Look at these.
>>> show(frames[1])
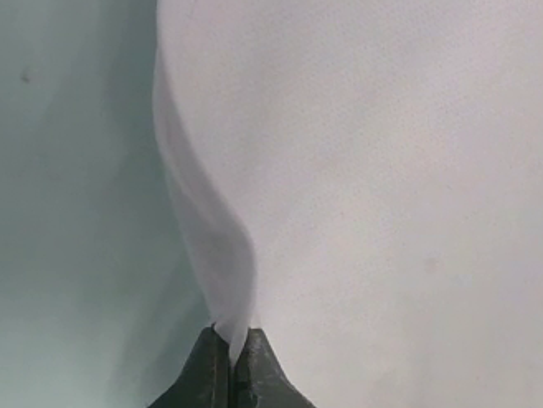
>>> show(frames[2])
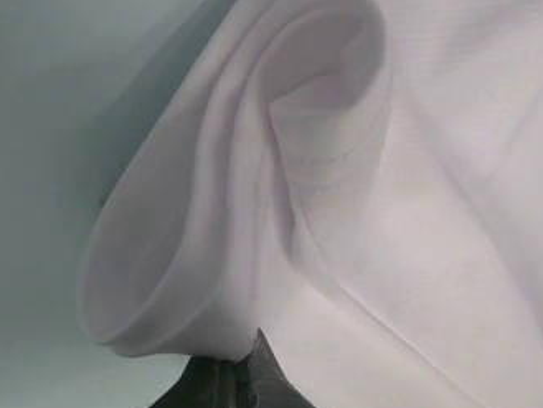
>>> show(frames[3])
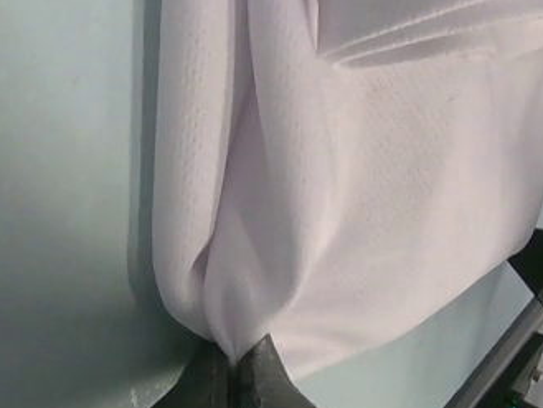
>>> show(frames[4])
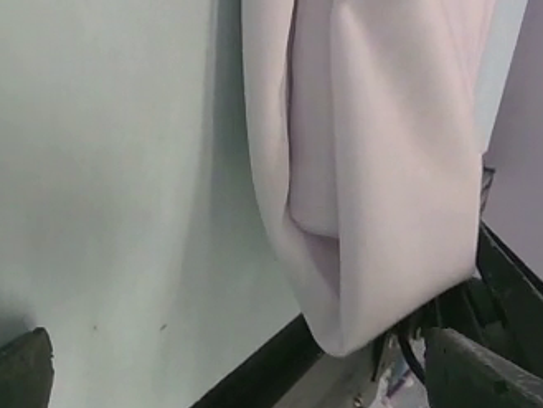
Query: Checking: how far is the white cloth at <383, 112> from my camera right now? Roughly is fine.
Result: 0.19 m.
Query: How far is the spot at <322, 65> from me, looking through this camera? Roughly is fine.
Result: 0.19 m.
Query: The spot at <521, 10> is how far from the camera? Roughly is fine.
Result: 0.65 m.
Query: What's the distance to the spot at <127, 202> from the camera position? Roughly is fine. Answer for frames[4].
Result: 0.17 m.
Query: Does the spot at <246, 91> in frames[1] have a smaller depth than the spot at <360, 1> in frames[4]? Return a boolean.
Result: True
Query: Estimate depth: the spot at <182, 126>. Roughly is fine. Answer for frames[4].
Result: 0.18 m.
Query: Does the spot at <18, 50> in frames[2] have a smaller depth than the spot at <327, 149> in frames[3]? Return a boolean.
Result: True
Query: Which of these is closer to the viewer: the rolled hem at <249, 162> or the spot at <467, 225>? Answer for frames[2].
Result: The rolled hem at <249, 162>.
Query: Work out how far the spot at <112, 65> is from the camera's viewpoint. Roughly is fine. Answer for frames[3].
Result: 0.10 m.
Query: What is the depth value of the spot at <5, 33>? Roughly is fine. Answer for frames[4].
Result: 0.12 m.
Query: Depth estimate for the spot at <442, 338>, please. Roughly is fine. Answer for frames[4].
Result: 0.14 m.
